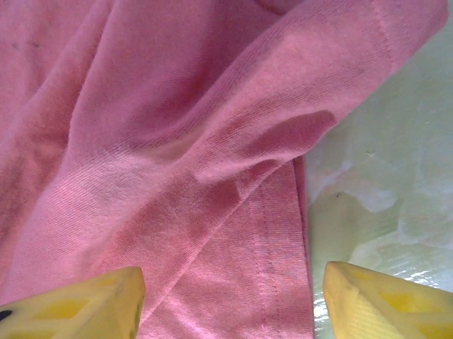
How deep is the stitched hem at 276,268 relative to the fingertips, in the gripper's pointing direction? Measure in centimeters.
2.1
How far do I shift left or right to line up with the stitched hem at 276,268? Measure in centimeters.
right: 1.9
